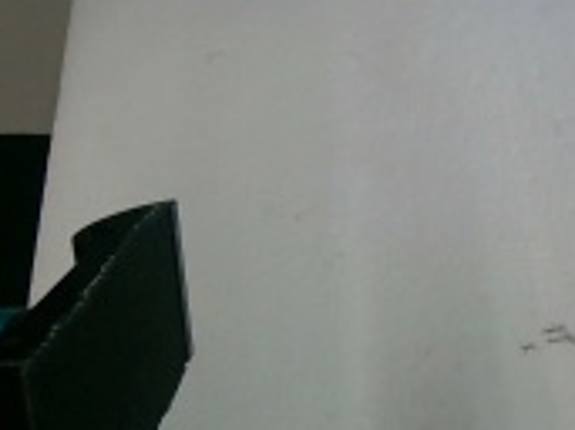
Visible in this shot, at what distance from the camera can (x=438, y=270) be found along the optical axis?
22.2cm

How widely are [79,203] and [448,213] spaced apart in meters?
0.126

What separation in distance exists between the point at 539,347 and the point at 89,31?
0.213m

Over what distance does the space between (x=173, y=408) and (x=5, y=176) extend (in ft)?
0.712

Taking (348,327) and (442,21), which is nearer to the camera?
(348,327)

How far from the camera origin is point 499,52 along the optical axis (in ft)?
0.851

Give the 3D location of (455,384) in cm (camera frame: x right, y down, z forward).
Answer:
(4.8, 4.8, 20.5)

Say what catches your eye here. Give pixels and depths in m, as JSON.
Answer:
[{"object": "white counter", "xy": [438, 129], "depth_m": 0.248}]

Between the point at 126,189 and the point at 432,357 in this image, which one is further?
the point at 126,189

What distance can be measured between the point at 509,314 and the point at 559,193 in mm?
46

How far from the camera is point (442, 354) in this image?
0.210 metres

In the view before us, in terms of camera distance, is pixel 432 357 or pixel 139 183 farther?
pixel 139 183

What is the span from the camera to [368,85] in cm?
26.4

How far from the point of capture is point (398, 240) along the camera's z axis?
23.0 cm

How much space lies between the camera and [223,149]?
262mm

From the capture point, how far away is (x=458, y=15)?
272 millimetres

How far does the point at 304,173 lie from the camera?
0.820ft

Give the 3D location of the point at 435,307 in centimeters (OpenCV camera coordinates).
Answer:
(4.5, 2.8, 21.7)
